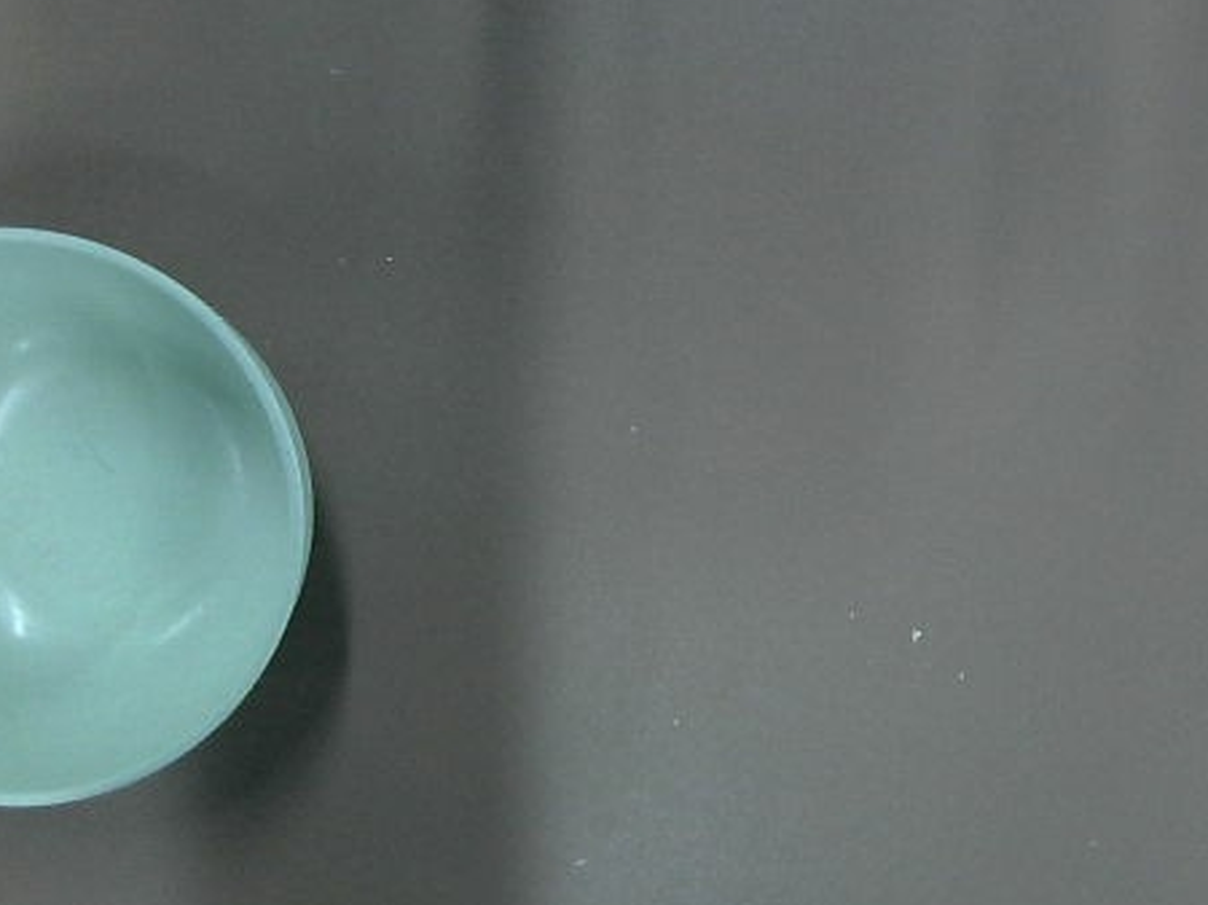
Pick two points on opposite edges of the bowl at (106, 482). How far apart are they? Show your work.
Real size ~ 13.1 cm
Edge pixels: (106, 248), (106, 790)
Size in pixels = 790 - 248 = 542 px
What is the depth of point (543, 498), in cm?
34.8
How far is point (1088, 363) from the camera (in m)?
0.357
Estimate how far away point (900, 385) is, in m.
0.353
